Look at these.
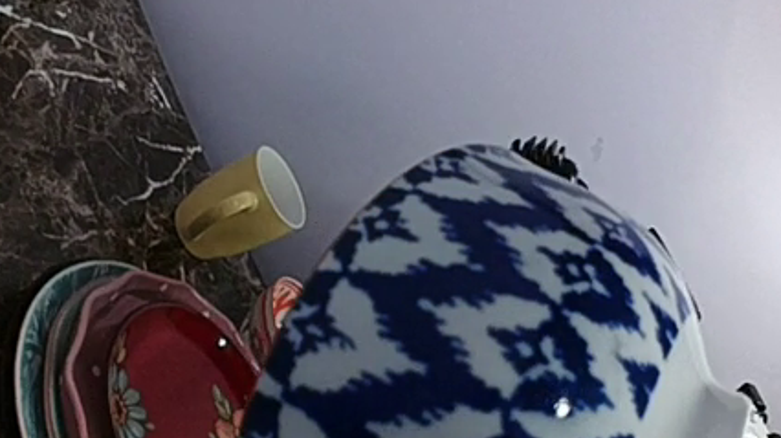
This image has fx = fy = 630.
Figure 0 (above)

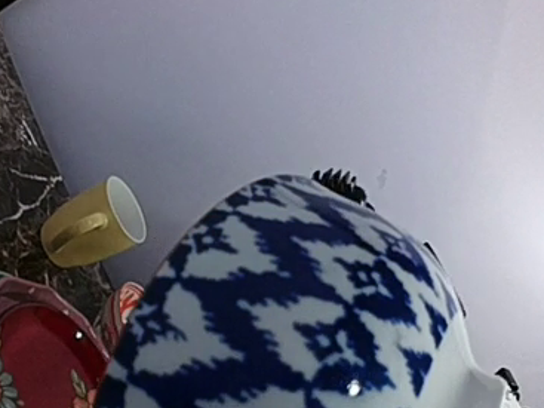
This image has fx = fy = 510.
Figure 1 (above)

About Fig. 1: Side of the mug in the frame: left.
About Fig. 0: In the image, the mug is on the left.
